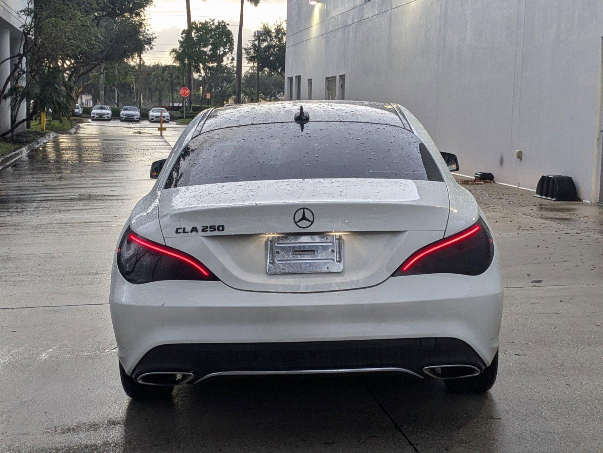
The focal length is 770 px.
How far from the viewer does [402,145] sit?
4.34 m

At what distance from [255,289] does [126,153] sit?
2267 centimetres

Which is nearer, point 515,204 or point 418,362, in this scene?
point 418,362

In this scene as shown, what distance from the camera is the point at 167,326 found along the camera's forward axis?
342 cm

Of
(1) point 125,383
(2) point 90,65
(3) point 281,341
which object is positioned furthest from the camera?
(2) point 90,65

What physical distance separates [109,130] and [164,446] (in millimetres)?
43044

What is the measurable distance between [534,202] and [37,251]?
8.16 meters

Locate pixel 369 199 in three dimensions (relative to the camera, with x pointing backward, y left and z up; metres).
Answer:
(-3.51, -0.31, 0.12)

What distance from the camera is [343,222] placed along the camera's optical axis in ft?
11.2

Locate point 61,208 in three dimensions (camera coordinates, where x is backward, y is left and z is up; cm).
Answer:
(-1226, 384, 28)

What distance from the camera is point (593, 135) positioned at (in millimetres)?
12695

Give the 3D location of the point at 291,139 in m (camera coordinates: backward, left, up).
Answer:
(-4.36, 0.06, 0.49)

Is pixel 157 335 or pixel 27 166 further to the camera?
pixel 27 166

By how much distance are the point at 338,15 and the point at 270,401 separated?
27974 mm

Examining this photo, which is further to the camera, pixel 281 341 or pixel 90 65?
pixel 90 65

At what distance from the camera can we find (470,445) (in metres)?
3.57

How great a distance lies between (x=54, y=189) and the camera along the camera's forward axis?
15008 mm

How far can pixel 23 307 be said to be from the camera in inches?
242

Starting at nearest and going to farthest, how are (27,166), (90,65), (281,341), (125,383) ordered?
(281,341) → (125,383) → (27,166) → (90,65)

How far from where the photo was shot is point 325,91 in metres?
32.9

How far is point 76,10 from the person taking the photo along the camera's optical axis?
2681 centimetres

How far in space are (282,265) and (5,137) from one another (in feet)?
89.1

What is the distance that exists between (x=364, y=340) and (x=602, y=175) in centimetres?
1031
